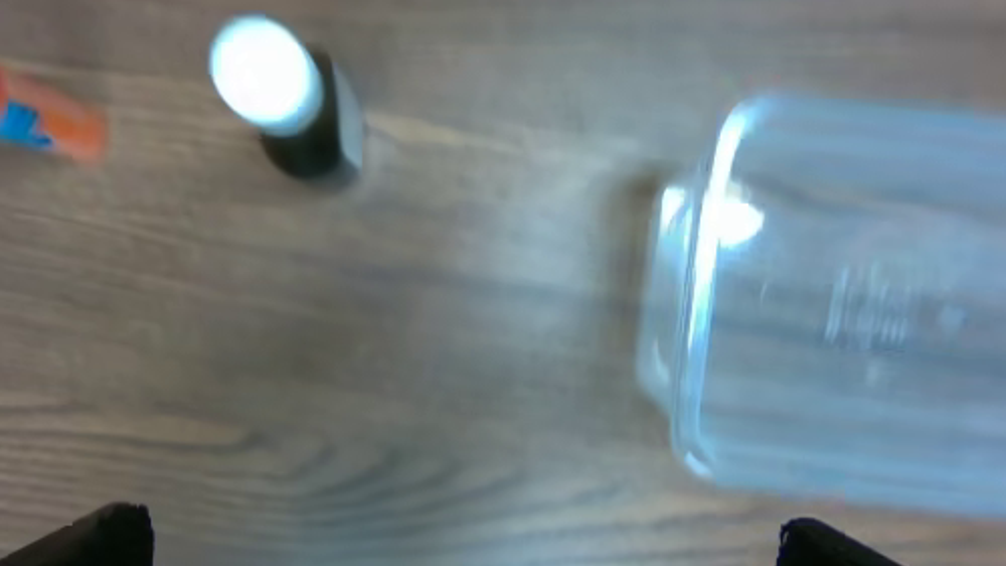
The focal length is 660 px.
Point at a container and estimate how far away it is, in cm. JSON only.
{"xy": [872, 331], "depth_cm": 31.6}
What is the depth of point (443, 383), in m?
0.32
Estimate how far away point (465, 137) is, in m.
0.31
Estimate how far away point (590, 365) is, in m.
0.32
